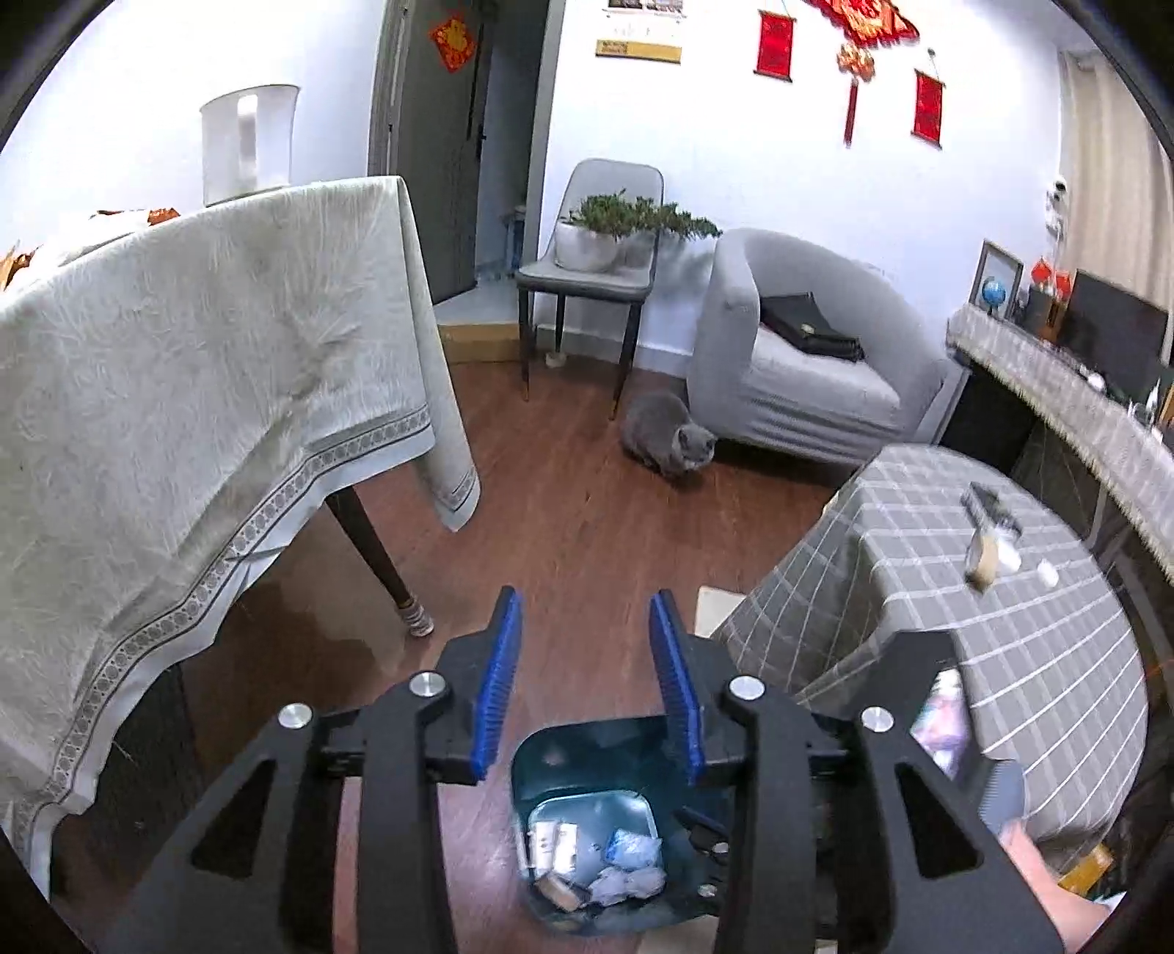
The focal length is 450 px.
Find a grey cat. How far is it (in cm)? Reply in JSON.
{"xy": [668, 441], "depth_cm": 112.6}
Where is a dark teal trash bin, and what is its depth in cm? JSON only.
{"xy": [558, 764], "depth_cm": 47.3}
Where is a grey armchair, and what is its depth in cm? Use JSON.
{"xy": [800, 360], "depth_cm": 109.0}
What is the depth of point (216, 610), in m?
0.243
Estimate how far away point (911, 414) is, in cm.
101.5
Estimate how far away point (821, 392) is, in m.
1.052
